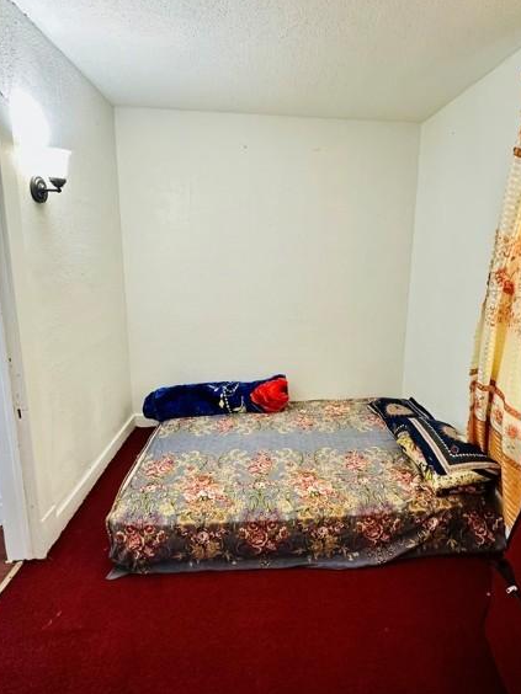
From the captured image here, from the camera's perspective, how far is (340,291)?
2999 millimetres

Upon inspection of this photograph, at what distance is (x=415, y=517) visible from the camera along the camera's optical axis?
1.76 meters

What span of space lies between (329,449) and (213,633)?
3.52 ft

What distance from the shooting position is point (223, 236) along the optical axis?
2878 millimetres

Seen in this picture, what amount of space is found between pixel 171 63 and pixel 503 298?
2085mm

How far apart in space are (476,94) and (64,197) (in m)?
2.37

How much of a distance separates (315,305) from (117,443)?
1.82 m

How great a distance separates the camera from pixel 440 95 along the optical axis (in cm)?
213

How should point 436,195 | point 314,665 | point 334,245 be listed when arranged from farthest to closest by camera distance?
point 334,245
point 436,195
point 314,665

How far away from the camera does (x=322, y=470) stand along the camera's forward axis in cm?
208

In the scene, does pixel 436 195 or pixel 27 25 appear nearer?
pixel 27 25

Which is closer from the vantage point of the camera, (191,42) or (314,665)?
(314,665)

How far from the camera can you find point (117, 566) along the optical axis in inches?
73.0

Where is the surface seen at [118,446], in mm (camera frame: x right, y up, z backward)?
(-997, -698, -2865)

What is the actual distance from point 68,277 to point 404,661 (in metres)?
2.30

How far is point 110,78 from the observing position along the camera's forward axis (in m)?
2.19

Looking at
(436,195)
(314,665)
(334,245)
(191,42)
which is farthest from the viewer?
(334,245)

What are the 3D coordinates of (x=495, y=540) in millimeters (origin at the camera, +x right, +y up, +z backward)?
(1163, -942, -1771)

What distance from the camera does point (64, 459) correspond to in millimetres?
2137

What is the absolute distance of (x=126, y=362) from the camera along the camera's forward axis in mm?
3066

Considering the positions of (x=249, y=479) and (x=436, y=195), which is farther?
(x=436, y=195)

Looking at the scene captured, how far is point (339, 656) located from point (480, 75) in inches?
112

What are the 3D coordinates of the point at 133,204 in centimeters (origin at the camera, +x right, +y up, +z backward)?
(-92, 108, -281)
